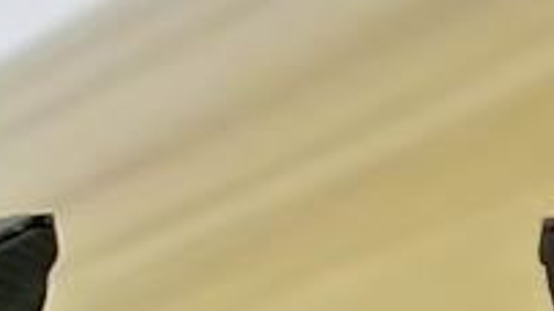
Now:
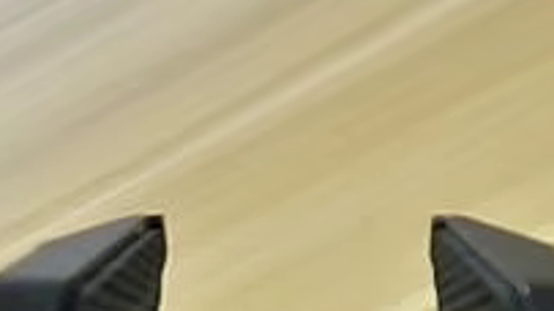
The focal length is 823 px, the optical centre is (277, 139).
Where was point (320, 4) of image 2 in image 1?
out of view
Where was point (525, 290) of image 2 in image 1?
on the gripper
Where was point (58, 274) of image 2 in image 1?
on the gripper
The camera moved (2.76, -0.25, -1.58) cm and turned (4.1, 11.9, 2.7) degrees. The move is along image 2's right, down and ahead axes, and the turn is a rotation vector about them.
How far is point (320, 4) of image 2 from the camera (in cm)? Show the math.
Same point in image 1: out of view, so can't triangulate
Depth: about 33.5 cm
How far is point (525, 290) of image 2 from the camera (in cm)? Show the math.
Same point in image 1: it moves with the camera, so can't triangulate
Depth: about 7.3 cm
